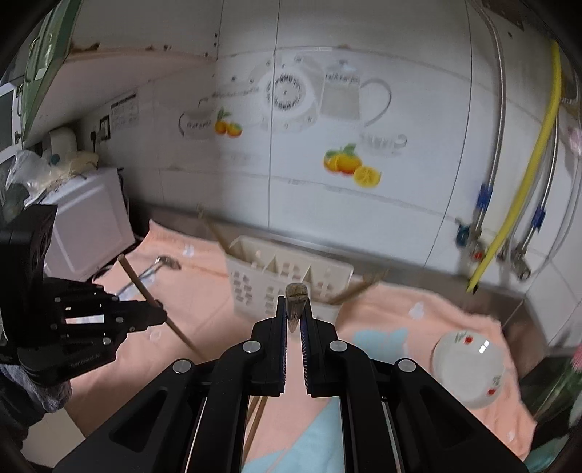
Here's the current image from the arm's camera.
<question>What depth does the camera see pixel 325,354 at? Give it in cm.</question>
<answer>7.9 cm</answer>
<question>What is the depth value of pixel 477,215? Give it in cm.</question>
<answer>27.4 cm</answer>
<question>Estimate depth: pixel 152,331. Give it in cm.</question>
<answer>35.4 cm</answer>
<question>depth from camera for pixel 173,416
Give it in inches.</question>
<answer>1.7 in</answer>
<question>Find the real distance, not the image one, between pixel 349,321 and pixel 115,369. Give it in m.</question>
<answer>0.464 m</answer>
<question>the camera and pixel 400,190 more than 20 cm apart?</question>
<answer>yes</answer>
